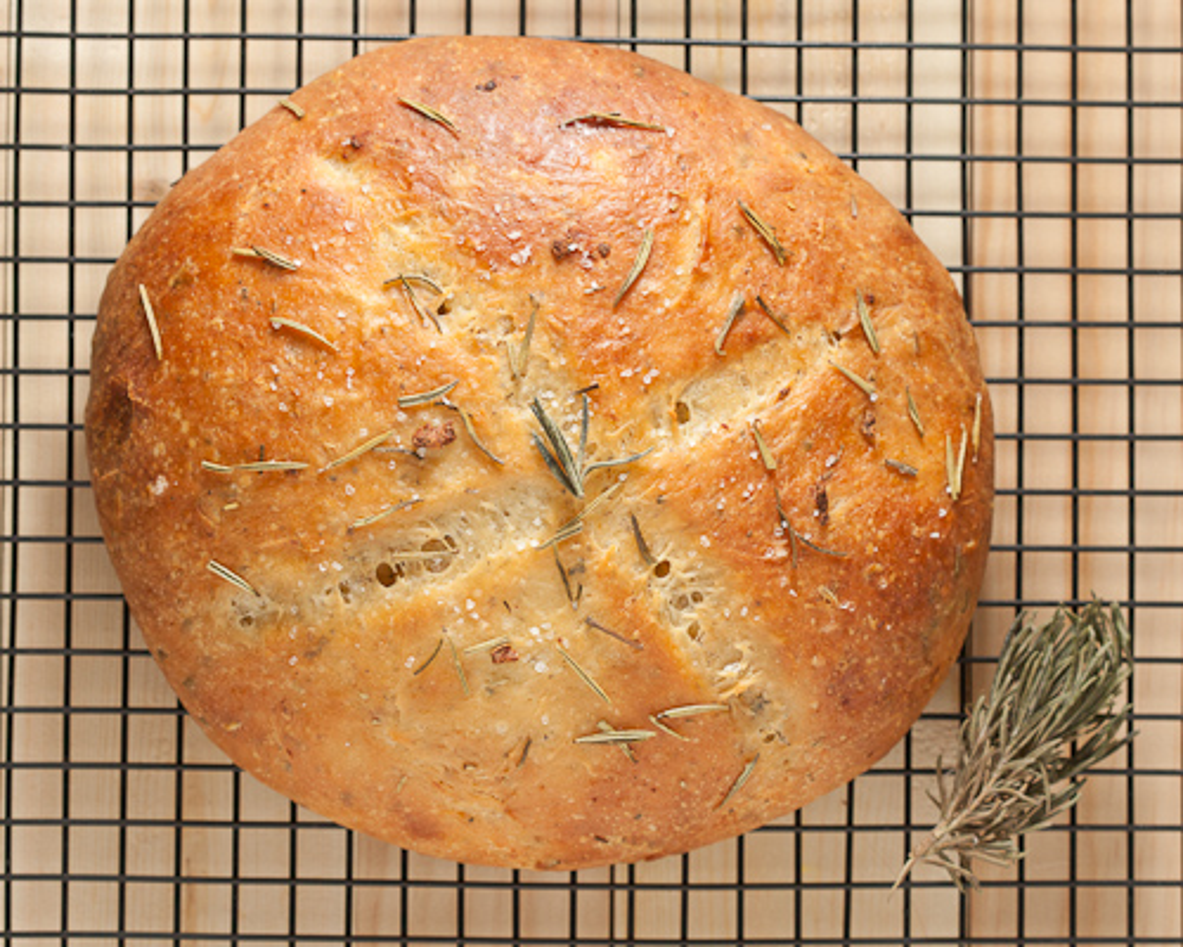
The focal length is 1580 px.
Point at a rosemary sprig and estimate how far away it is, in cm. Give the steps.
Pixel: (1030, 739)
Edge pixels: (897, 884), (1115, 607)
Apparent size = sqrt((1115 - 897)**2 + (884 - 607)**2) = 352 px
Physical size ~ 8.2 cm
Depth = focal length * physical size / apparent size = 1580 * 8.2 / 352 = 36.8 cm
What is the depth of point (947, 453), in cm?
34.9
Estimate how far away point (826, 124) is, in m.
0.42
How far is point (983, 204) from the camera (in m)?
0.42
